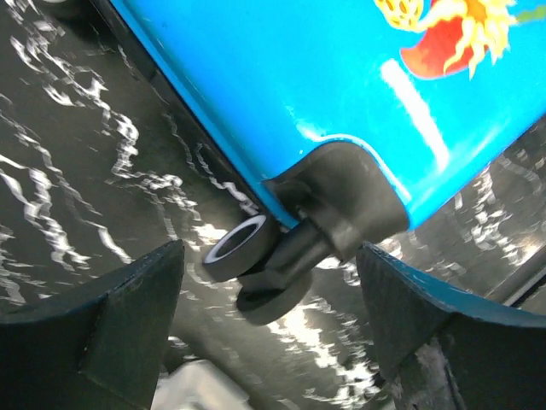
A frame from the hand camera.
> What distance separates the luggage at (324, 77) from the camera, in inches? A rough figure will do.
About 6 in.
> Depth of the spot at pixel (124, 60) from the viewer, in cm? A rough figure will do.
35 cm from the camera.
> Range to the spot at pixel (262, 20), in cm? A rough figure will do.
Looks like 15 cm.
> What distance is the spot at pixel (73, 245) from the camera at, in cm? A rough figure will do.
Maybe 36 cm.
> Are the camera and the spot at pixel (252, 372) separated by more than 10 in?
yep
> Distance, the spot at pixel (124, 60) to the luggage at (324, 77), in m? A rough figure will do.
0.28 m
